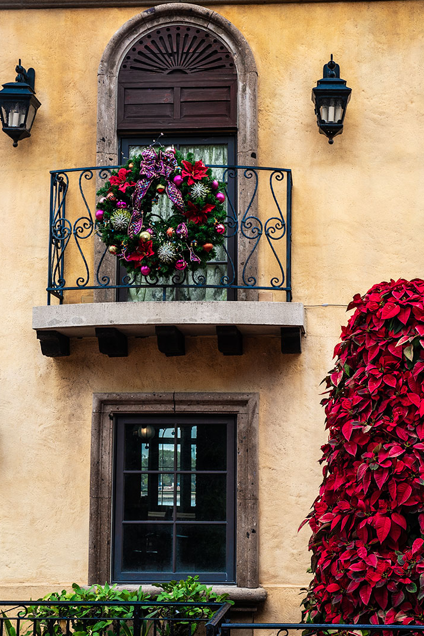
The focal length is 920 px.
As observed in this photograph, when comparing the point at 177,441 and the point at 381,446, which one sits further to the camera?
the point at 177,441

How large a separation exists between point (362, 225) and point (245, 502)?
2.45 m

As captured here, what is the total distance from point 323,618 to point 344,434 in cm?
108

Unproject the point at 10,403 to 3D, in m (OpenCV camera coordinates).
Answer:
(-1.67, 0.70, 7.70)

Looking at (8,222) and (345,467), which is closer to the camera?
(345,467)

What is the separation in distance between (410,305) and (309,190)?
2.38 meters

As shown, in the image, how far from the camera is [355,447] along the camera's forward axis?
5.50 m

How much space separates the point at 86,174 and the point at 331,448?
11.3 feet

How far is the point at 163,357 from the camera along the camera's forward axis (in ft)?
25.0

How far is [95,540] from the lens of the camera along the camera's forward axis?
7.46 metres

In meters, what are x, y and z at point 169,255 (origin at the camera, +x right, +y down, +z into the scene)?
(-0.33, -0.49, 7.08)

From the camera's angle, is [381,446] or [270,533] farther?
[270,533]

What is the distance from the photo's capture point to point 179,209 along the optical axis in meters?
7.11

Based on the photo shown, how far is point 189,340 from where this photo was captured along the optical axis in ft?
25.0

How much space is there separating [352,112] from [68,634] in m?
4.64

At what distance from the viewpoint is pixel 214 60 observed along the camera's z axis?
7.86 m

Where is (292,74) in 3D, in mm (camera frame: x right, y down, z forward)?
(691, -2090, 7756)

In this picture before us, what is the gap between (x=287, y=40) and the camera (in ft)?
25.6

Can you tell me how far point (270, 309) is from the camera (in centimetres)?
709

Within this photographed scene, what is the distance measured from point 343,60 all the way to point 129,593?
4651mm

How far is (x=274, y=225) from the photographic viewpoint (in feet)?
25.1
